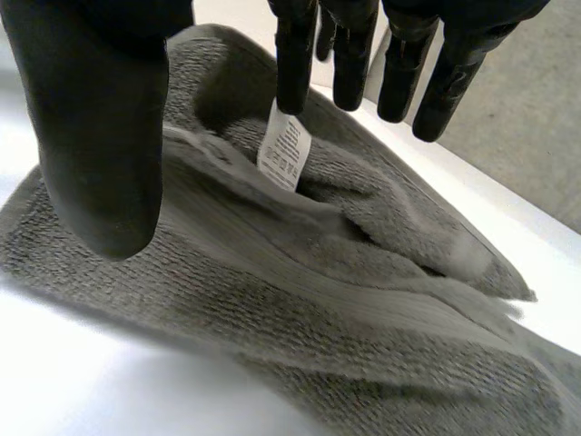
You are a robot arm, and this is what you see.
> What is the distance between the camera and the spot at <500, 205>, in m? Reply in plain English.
Along the camera's viewing axis, the spot at <500, 205> is 0.571 metres out.
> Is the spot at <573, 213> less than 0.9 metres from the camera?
Yes.
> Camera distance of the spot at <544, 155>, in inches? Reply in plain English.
From the lens, the spot at <544, 155> is about 25.0 inches away.
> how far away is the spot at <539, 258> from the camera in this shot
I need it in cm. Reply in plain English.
The spot at <539, 258> sits 44.1 centimetres from the camera.
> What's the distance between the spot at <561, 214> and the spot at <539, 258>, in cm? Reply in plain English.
Measured in 3D, the distance from the spot at <561, 214> to the spot at <539, 258> is 24.5 centimetres.
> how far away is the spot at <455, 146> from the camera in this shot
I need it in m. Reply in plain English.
In this image, the depth of the spot at <455, 146> is roughly 0.770 metres.
